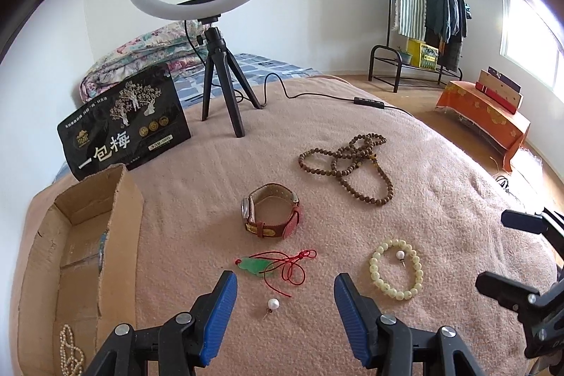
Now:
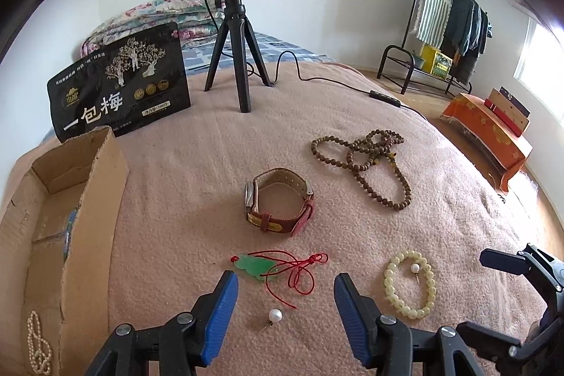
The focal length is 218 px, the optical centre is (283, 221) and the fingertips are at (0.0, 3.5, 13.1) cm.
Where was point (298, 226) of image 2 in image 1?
[288, 229]
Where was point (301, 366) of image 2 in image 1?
[298, 346]
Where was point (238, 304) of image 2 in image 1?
[242, 298]
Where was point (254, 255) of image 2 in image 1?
[254, 257]
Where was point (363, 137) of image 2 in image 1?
[346, 144]
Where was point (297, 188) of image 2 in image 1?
[287, 198]
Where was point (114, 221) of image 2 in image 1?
[136, 242]
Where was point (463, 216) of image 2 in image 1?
[450, 201]
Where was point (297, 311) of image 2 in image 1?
[292, 300]
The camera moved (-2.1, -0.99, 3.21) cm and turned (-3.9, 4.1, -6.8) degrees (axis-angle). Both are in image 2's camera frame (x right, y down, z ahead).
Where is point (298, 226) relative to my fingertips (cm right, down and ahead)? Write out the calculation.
Same point in image 1: (288, 229)
Lens distortion: small
Corrected for the turn = (288, 229) rotated by (3.9, -4.1, 6.8) degrees = (272, 214)
Parallax in x = 272 - 298 = -26 px
Pixels from centre = 272 - 283 = -11 px
Depth = (focal length * move right - pixels from centre * move ahead) / parallax = (218 * (-2.1) - (-11) * 3.21) / (-26) = (-457.8 - (-35.31)) / (-26) = -422.49 / (-26) = 16.2 cm
Right of the camera = (x - centre x) * depth / focal length = (298 - 283) * 16.2 / 218 = 1.1 cm
Down from the camera = (y - centre y) * depth / focal length = (226 - 221) * 16.2 / 218 = 0.4 cm
From the fingertips = (right, down, depth) - fingertips = (1.1, 0.4, 16.2) - (0.0, 3.5, 13.1) = (1.1, -3.1, 3.1) cm
Would the fingertips close on that exact spot? no
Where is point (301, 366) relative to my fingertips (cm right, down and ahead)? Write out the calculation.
Same point in image 1: (298, 346)
Lens distortion: too large to triangulate
Depth ~ 11.7 cm
Right of the camera ~ 1.1 cm
Down from the camera ~ 9.3 cm
From the fingertips = (right, down, depth) - fingertips = (1.1, 9.3, 11.7) - (0.0, 3.5, 13.1) = (1.1, 5.8, -1.4) cm
Would the fingertips close on that exact spot? no
